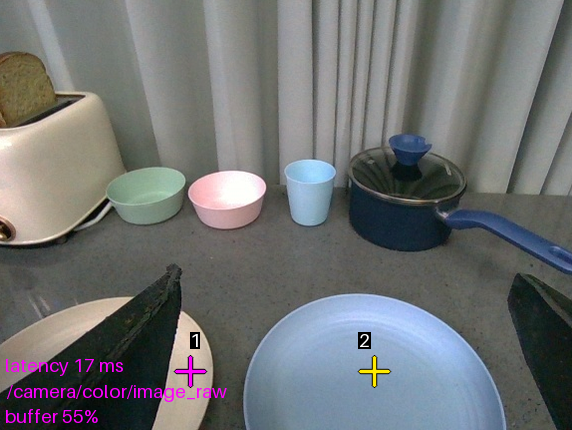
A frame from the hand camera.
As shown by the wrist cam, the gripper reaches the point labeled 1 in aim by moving down.
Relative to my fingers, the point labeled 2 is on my right.
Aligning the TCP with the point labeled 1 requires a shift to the left.
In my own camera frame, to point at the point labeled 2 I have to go down.
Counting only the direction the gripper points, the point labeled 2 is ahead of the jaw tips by 17 cm.
